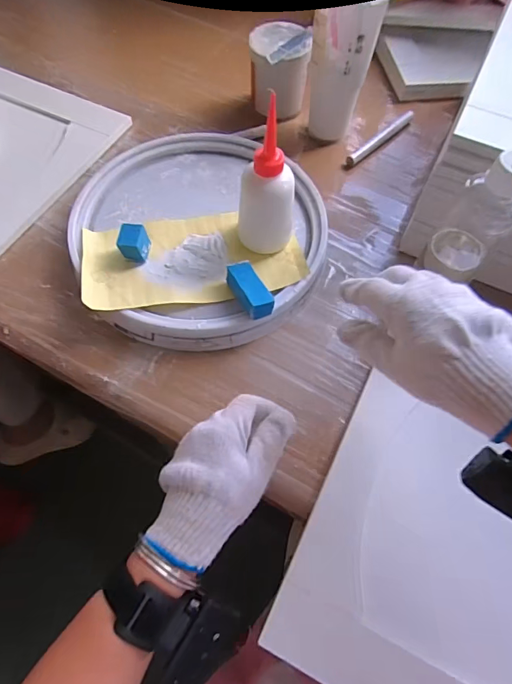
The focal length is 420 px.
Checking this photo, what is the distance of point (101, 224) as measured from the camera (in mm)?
499

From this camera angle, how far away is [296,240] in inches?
19.60

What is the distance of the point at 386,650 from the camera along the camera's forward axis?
332 millimetres

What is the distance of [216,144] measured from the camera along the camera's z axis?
0.568 meters

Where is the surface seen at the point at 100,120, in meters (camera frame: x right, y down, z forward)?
(-0.218, -0.312, 0.595)

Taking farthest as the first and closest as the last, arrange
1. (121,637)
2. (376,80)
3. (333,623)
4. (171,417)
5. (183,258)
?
(376,80) > (183,258) > (171,417) > (333,623) > (121,637)

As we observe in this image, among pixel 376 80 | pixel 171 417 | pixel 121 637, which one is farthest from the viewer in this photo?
pixel 376 80

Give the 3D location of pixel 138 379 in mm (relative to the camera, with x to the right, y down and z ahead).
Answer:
(-119, 38, 431)

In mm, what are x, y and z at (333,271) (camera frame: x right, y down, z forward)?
(93, -85, 509)

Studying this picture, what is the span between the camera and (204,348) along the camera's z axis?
0.447 meters

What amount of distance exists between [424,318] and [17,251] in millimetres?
464

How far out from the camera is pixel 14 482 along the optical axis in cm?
103.6

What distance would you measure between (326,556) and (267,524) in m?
0.246

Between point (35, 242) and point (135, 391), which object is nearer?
point (135, 391)

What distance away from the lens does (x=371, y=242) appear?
0.529 meters

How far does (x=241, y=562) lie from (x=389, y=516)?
28.6 centimetres

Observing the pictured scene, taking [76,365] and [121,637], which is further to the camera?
[76,365]

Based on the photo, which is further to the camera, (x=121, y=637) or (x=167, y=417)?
(x=167, y=417)

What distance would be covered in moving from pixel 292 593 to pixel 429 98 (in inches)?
26.95

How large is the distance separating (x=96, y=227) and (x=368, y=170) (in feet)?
1.210

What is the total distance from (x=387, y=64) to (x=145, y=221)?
1.545 ft

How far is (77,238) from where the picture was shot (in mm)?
476

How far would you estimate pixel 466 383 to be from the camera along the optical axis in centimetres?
25.7
